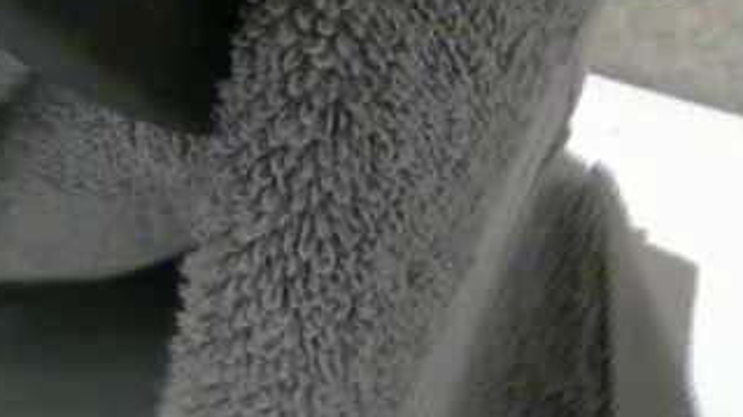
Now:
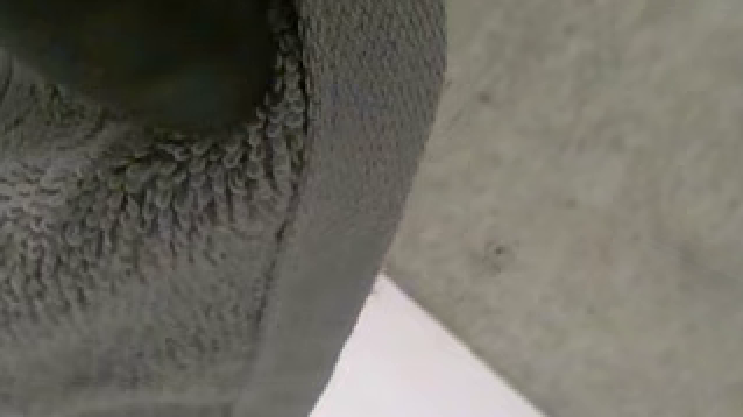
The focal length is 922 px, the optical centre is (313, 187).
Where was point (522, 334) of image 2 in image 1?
out of view
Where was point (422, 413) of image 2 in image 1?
out of view
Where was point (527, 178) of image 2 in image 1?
out of view
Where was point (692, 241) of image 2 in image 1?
out of view
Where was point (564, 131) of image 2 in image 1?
out of view
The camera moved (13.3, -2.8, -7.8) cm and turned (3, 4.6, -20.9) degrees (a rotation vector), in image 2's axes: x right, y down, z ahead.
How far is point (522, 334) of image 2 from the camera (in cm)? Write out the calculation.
Same point in image 1: out of view, so can't triangulate
Estimated depth ≈ 69.6 cm
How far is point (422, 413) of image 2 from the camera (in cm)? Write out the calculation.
Same point in image 1: out of view, so can't triangulate
Estimated depth ≈ 60.3 cm
